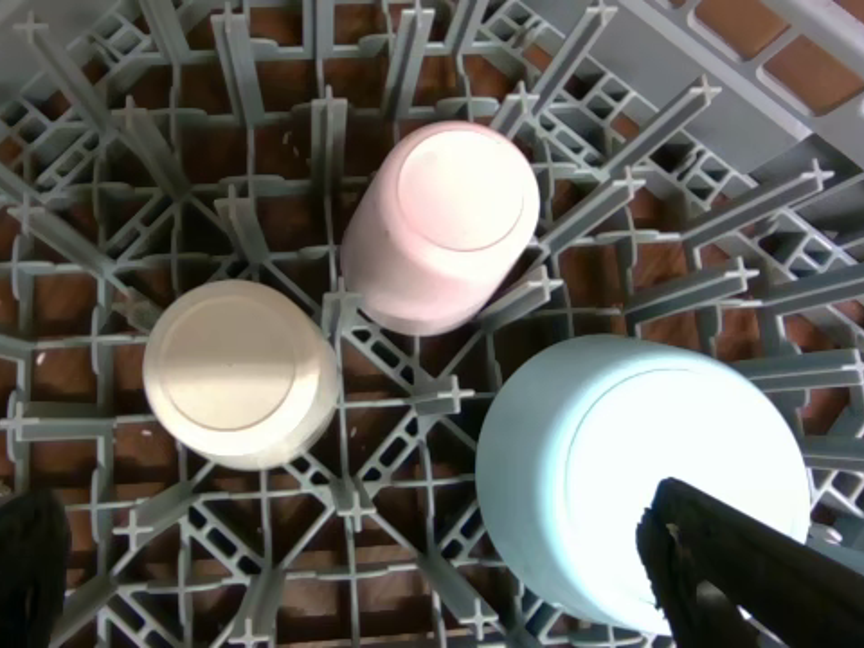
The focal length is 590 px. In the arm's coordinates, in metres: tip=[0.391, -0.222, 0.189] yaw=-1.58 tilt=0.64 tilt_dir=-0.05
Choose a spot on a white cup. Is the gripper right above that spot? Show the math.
White cup: at (240, 378)
Going straight down, the gripper lands at: (332, 478)
Offset right in the picture ≈ -0.031 m
Offset up in the picture ≈ 0.036 m
Picture right, in the arm's axes = (cos(yaw), sin(yaw)) = (cos(-1.58), sin(-1.58)) = (-0.009, -1.000)
Picture up, in the arm's axes = (-sin(yaw), cos(yaw)) = (1.000, -0.009)
Move = offset right * picture right + offset up * picture up = -0.031 * (-0.009, -1.000) + 0.036 * (1.000, -0.009) = (0.036, 0.031) m
Goal = tip + move = (0.391, -0.222) + (0.036, 0.031) = (0.427, -0.191) m
Distance to move = sqrt(0.036^2 + 0.031^2) = 0.048 m
Lined up (within 0.02 m)? 0.048 >= 0.02, so no
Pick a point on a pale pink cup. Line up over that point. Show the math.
Pale pink cup: at (445, 218)
Going straight down, the gripper lands at: (332, 478)
Offset right in the picture ≈ 0.036 m
Offset up in the picture ≈ 0.091 m
Picture right, in the arm's axes = (cos(yaw), sin(yaw)) = (cos(-1.58), sin(-1.58)) = (-0.009, -1.000)
Picture up, in the arm's axes = (-sin(yaw), cos(yaw)) = (1.000, -0.009)
Move = offset right * picture right + offset up * picture up = 0.036 * (-0.009, -1.000) + 0.091 * (1.000, -0.009) = (0.091, -0.037) m
Goal = tip + move = (0.391, -0.222) + (0.091, -0.037) = (0.482, -0.259) m
Distance to move = sqrt(0.091^2 + (-0.037)^2) = 0.098 m
Lined up to begin with (within 0.02 m)? 0.098 >= 0.02, so no
